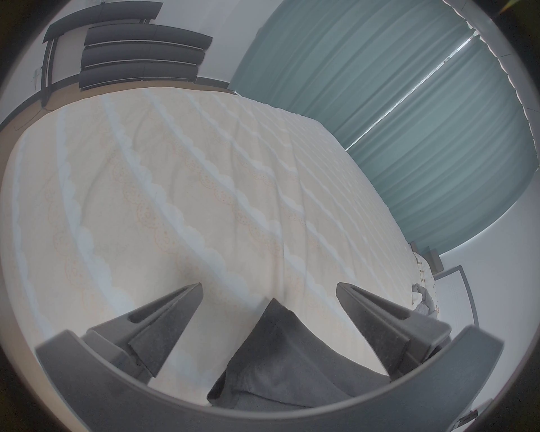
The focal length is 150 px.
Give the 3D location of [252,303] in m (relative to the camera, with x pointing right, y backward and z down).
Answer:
(-0.016, -0.121, 0.080)

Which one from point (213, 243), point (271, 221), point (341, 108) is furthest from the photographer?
point (341, 108)

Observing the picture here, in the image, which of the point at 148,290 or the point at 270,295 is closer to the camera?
the point at 148,290

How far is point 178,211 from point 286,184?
0.173m

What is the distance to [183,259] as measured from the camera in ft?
0.354

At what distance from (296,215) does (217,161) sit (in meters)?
0.139

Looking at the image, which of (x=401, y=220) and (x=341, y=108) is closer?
(x=341, y=108)

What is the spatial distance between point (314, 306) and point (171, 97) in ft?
1.331

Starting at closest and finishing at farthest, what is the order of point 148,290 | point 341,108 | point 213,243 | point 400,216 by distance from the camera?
point 148,290 → point 213,243 → point 341,108 → point 400,216

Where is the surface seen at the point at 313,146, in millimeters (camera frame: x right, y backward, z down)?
(157, -483, -252)

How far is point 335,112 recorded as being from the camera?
1.139 meters

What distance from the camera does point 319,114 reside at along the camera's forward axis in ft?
4.074

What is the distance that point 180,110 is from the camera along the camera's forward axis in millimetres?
191

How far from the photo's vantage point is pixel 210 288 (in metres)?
0.108

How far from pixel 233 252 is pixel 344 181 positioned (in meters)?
0.493

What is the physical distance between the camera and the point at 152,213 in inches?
4.30

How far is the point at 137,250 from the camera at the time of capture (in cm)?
8.9

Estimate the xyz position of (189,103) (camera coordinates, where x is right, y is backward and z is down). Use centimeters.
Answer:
(-15.2, -21.3, -21.6)

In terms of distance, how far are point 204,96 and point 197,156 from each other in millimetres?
212

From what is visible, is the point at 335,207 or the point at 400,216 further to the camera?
the point at 400,216

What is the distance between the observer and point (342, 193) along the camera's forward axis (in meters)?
0.401

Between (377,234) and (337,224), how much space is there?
29.3 cm

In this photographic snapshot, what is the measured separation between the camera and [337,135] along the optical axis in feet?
4.047
